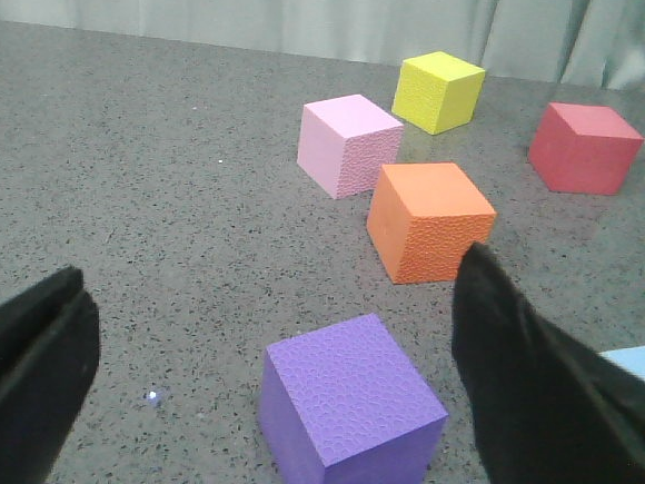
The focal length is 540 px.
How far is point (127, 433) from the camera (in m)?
0.271
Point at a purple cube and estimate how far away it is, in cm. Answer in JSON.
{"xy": [351, 416], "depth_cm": 22.5}
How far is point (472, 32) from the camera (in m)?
0.690
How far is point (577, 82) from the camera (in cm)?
72.0
